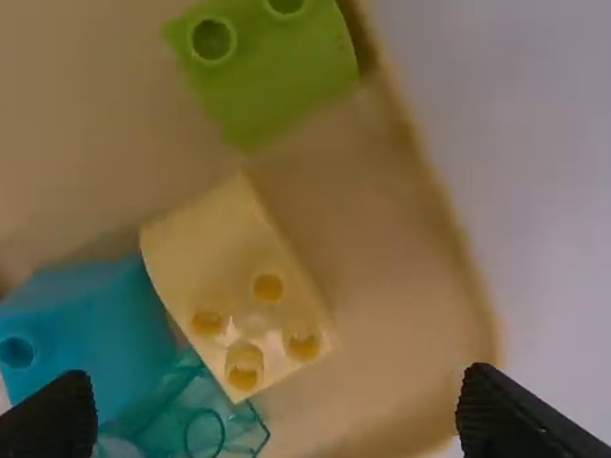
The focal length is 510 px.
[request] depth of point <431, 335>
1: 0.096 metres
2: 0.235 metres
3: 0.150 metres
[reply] 3
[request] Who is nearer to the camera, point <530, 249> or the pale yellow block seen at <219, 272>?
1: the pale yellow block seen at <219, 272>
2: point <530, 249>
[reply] 1
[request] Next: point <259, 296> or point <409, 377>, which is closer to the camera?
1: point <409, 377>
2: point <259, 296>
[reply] 2
